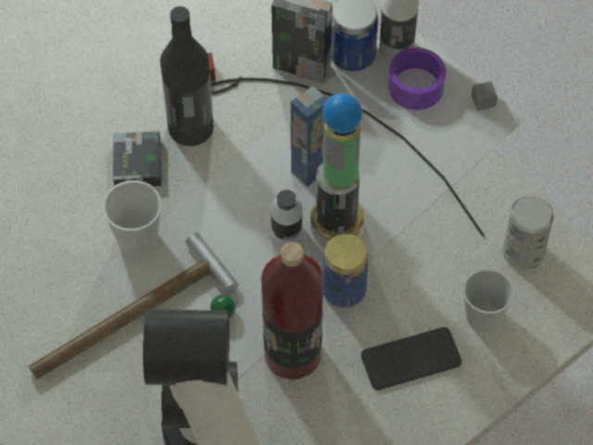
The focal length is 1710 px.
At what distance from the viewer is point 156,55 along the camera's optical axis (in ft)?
9.466

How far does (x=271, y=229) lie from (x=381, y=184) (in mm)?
201

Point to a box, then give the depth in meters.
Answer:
[307,134], 2.617 meters

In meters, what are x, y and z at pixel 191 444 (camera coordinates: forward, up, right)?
(2.483, -0.323, -0.153)

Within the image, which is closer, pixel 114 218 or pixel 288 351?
pixel 288 351

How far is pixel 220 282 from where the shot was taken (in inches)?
103.77

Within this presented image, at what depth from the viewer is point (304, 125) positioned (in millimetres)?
2604

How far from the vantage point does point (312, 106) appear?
2587 millimetres

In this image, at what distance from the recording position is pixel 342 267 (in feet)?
8.318

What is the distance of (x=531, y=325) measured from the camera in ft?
8.597

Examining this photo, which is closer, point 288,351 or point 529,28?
point 288,351

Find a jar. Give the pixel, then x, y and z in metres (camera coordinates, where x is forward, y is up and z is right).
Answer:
[345, 271], at (2.536, -0.072, 0.072)

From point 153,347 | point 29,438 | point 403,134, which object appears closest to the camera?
point 153,347

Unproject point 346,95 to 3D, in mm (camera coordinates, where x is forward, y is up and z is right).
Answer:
(2421, 179, 72)

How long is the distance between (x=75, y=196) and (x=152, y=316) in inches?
25.99

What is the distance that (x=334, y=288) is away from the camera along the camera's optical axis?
8.486ft

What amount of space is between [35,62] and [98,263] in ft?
1.346

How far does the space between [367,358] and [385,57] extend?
564 millimetres

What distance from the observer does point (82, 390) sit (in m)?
2.566
